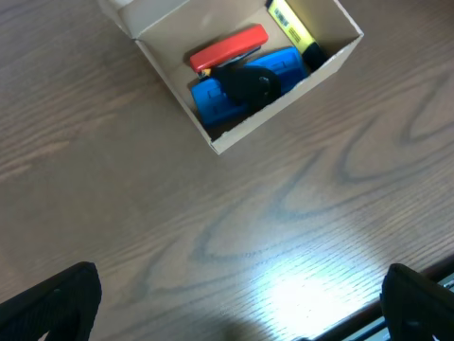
Sighting down the gripper, is the yellow highlighter at (290, 25) within 4.1 cm of that line?
A) Yes
B) No
Answer: B)
In the camera on the hand, the box at (173, 26) is how much up or down from the gripper center line?
A) 6.6 cm down
B) 6.6 cm up
Answer: B)
How far ahead of the fingertips is the box at (173, 26), measured along the gripper's pointing direction?
A) 61.9 cm
B) 257.0 cm
C) 126.1 cm
D) 30.4 cm
Answer: D)
